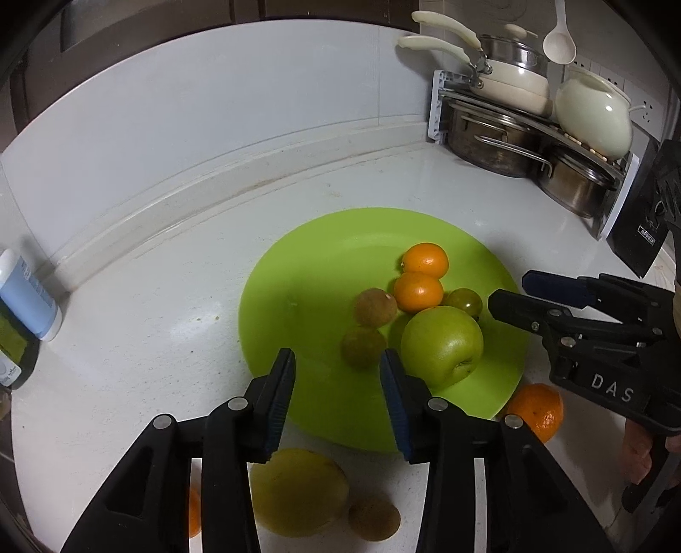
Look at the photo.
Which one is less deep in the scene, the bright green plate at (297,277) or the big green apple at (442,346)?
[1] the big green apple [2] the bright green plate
1
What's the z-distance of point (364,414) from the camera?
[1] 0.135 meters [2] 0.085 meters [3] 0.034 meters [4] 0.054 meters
1
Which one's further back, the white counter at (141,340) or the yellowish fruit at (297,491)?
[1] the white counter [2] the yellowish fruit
1
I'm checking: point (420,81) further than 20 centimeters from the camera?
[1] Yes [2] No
1
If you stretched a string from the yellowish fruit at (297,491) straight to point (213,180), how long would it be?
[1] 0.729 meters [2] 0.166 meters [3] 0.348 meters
3
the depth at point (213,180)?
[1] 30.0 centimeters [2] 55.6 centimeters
1
